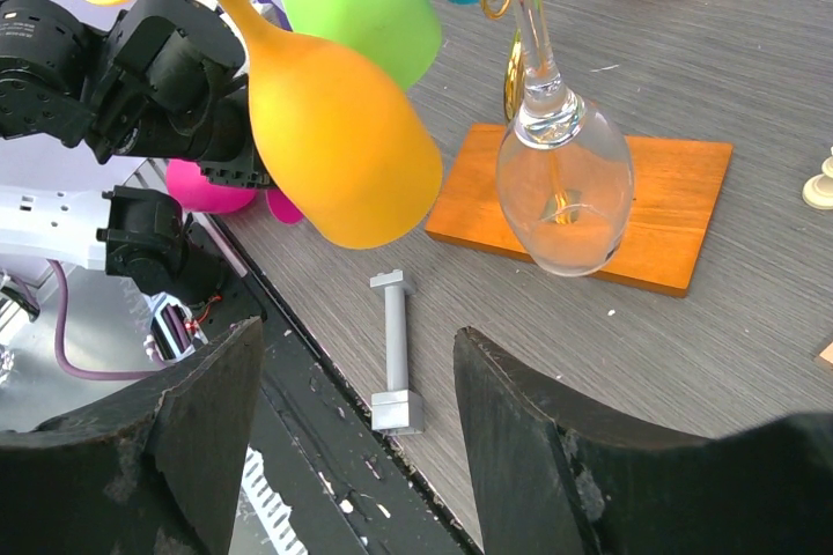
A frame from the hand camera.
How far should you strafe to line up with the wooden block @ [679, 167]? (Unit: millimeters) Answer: Right 240 mm.
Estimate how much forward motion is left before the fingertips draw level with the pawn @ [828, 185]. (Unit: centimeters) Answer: 17.7 cm.
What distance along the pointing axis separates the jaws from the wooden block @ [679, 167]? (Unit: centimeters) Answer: 22.1 cm.
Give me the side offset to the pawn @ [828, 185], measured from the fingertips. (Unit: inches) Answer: Right 12.3 in.
